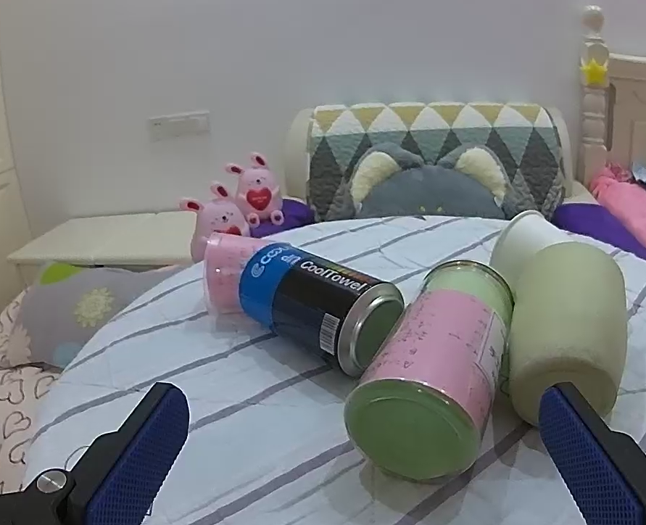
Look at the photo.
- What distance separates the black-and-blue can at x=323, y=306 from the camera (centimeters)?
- approximately 27.3 centimeters
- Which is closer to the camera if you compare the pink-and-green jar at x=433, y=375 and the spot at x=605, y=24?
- the pink-and-green jar at x=433, y=375
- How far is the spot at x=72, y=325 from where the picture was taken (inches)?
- approximately 39.9 inches
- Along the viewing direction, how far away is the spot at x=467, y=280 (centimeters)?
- approximately 26.3 centimeters
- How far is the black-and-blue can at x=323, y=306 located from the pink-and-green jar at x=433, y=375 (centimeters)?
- approximately 10.3 centimeters
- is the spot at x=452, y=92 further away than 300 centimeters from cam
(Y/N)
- N
